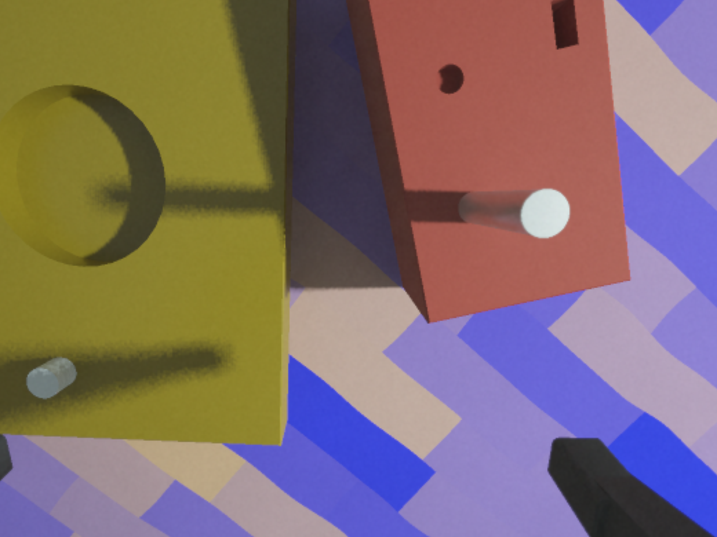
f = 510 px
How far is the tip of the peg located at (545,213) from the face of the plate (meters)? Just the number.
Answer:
0.044
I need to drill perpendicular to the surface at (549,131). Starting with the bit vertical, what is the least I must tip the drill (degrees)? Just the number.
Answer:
0
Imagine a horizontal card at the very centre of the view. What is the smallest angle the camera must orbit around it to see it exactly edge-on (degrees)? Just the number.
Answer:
82
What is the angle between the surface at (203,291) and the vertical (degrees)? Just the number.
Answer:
90
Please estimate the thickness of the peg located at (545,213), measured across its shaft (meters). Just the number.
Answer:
0.007
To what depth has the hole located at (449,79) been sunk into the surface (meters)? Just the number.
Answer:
0.004
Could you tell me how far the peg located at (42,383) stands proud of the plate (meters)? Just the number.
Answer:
0.011
